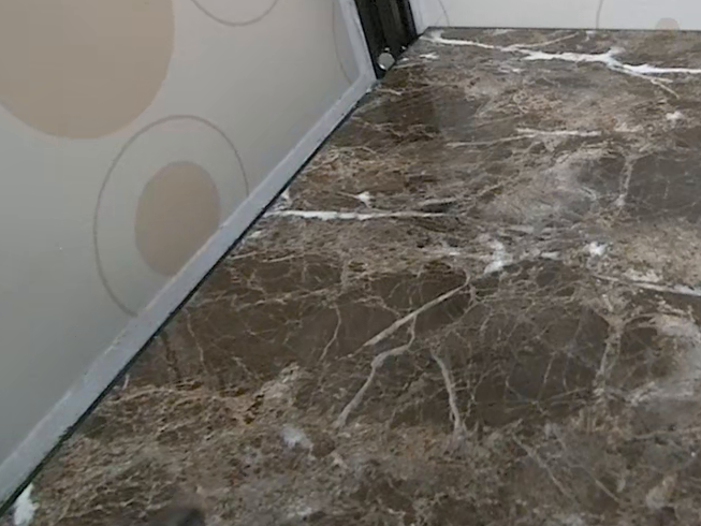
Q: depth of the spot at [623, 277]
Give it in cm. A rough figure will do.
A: 28 centimetres.
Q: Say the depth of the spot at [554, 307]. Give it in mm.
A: 283 millimetres.
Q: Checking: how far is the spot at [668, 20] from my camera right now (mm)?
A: 451 millimetres.
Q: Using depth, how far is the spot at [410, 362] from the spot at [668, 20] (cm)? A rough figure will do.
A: 32 centimetres.
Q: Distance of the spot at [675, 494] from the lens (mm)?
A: 214 millimetres.
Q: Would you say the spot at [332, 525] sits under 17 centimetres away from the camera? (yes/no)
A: No.
